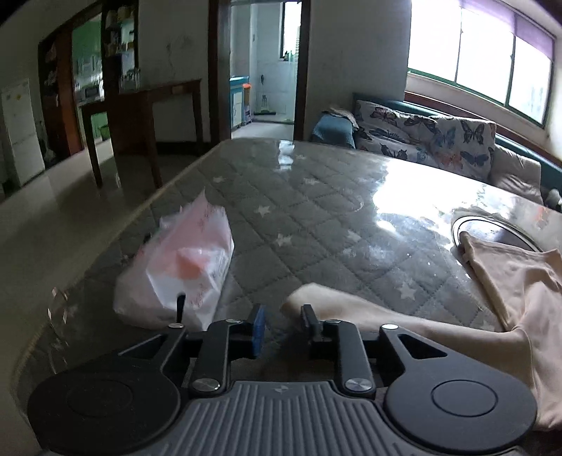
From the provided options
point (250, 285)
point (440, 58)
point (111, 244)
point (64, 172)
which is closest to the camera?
point (250, 285)

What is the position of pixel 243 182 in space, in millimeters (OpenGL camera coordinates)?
(-66, 107, -424)

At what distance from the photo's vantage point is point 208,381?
0.062m

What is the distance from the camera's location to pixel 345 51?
1.522 m

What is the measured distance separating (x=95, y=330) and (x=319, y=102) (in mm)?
2085

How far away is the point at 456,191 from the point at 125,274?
0.596 m

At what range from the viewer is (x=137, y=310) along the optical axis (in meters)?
0.176

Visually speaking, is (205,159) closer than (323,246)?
No

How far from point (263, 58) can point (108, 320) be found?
4.487 metres

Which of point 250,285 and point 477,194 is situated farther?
point 477,194

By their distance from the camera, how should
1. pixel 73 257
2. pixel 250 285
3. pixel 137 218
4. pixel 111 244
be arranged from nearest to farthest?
1. pixel 250 285
2. pixel 111 244
3. pixel 137 218
4. pixel 73 257

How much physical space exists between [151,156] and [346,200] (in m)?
1.722

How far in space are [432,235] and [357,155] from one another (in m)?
0.306

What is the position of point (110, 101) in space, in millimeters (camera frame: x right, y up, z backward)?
(-1346, 1137, -1455)

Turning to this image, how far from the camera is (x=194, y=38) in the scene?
1620 millimetres

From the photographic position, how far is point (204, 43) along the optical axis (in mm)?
1649

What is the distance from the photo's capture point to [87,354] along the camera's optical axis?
0.170 meters

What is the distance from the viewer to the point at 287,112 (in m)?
3.834

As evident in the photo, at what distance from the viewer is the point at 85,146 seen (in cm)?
289.7

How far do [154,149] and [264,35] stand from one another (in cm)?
313.3

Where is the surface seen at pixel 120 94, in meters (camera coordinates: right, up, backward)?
(-1.252, 1.180, -1.459)

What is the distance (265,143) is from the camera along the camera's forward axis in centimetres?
59.4

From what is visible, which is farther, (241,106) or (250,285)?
(241,106)
